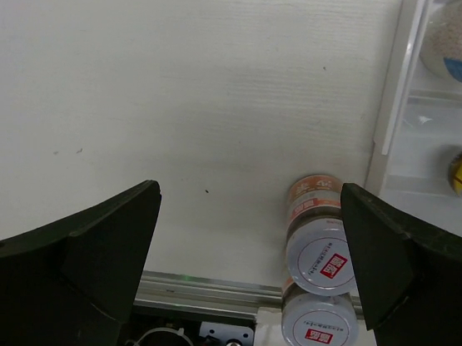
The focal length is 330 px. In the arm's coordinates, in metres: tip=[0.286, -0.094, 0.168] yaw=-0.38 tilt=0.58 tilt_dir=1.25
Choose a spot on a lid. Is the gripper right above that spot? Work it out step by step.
Lid: at (319, 262)
Going straight down, the gripper lands at: (262, 118)
Offset right in the picture ≈ 0.044 m
Offset up in the picture ≈ -0.087 m
Picture right, in the arm's axes = (cos(yaw), sin(yaw)) = (cos(-0.38), sin(-0.38)) = (0.929, -0.371)
Picture up, in the arm's axes = (-sin(yaw), cos(yaw)) = (0.371, 0.929)
Move = offset right × picture right + offset up × picture up = 0.044 × (0.929, -0.371) + (-0.087) × (0.371, 0.929) = (0.009, -0.097) m
Target = tip + move = (0.286, -0.094) + (0.009, -0.097) = (0.295, -0.191) m
Length of the move = √(0.009² + (-0.097)²) = 0.097 m
Lined up (within 0.02 m)? 0.097 ≥ 0.02, so no
